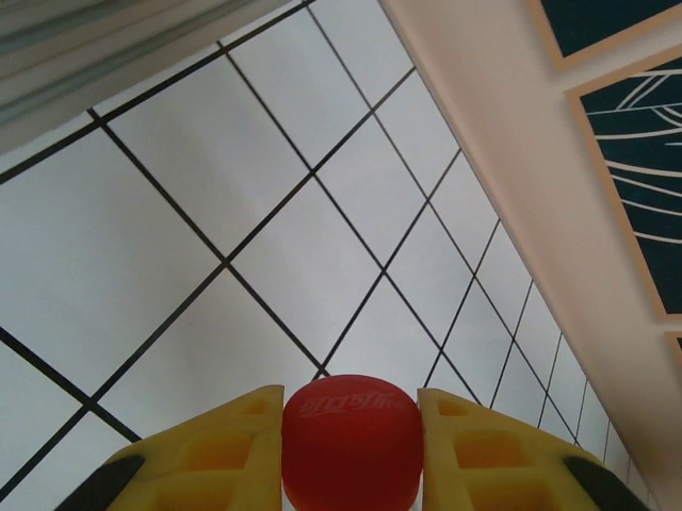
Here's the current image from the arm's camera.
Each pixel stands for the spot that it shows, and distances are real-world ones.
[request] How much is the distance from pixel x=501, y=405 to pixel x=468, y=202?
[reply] Roughly 21.7cm.
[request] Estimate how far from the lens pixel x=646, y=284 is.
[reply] Roughly 50.7cm.
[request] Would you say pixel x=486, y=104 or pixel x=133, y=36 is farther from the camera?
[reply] Pixel x=486, y=104.
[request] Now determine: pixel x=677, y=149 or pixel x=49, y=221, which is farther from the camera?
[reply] Pixel x=677, y=149.
